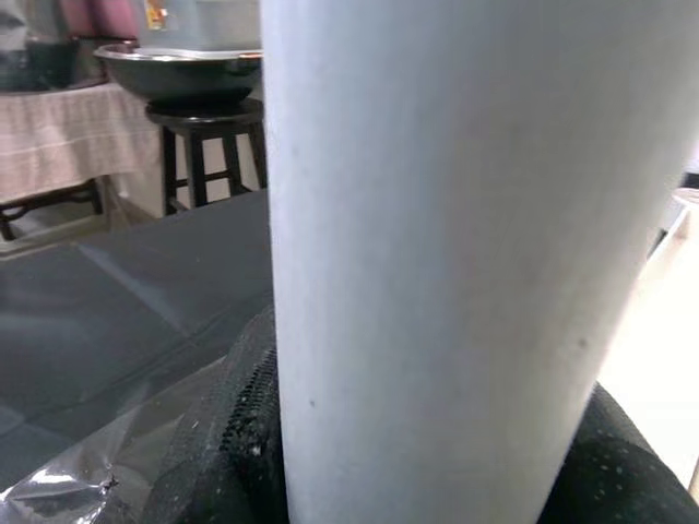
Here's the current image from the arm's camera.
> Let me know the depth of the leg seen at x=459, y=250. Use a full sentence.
The estimated depth of the leg seen at x=459, y=250 from the camera is 0.044 metres.
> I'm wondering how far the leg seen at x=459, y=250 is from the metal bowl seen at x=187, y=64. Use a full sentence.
The metal bowl seen at x=187, y=64 and the leg seen at x=459, y=250 sit about 0.829 metres from each other.
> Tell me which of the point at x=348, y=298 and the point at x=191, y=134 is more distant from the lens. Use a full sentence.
Looking at the point at x=348, y=298 and the point at x=191, y=134, the one further back is the point at x=191, y=134.
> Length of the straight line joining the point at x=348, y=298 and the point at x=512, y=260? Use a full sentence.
The point at x=348, y=298 and the point at x=512, y=260 are 0.018 metres apart.
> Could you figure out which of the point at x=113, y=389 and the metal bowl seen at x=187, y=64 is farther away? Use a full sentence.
When the point at x=113, y=389 and the metal bowl seen at x=187, y=64 are compared by camera distance, the farther is the metal bowl seen at x=187, y=64.
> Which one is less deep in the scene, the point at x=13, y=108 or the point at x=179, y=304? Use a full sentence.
Out of the point at x=13, y=108 and the point at x=179, y=304, closest to the camera is the point at x=179, y=304.
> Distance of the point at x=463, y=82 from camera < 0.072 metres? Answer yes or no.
yes
